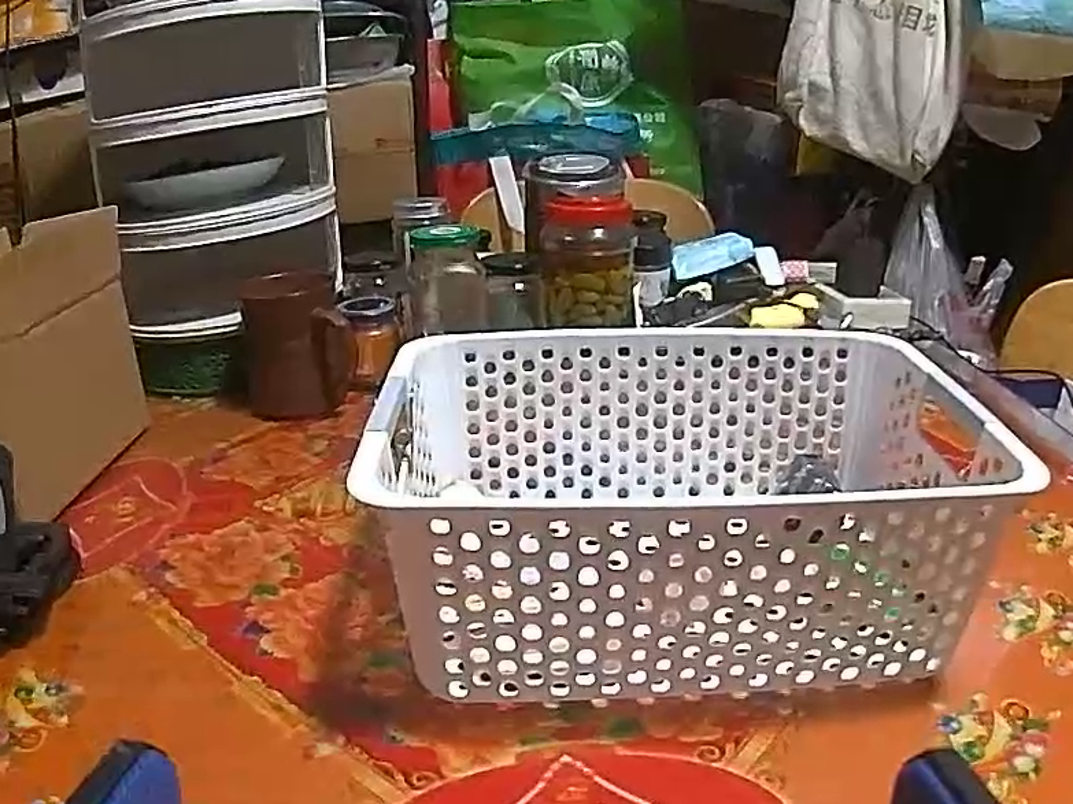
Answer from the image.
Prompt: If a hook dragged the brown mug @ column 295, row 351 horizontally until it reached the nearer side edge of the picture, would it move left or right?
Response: left

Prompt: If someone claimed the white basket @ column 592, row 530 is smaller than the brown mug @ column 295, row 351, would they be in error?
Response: yes

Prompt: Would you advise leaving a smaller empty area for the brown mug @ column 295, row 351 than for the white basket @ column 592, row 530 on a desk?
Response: yes

